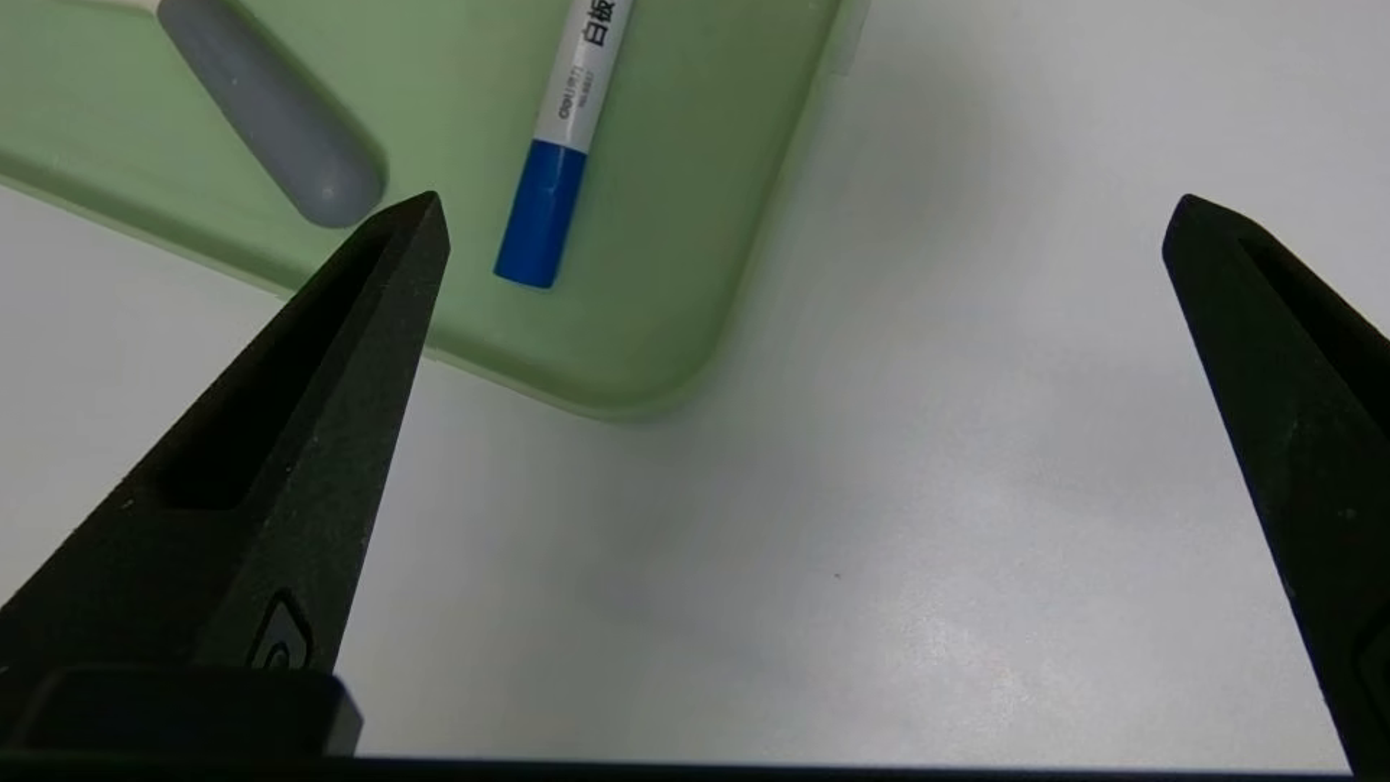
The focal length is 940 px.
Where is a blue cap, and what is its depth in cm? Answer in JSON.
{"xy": [557, 165], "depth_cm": 25.0}
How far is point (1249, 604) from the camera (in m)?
0.238
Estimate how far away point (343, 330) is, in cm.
9.0
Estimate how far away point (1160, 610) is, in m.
0.241
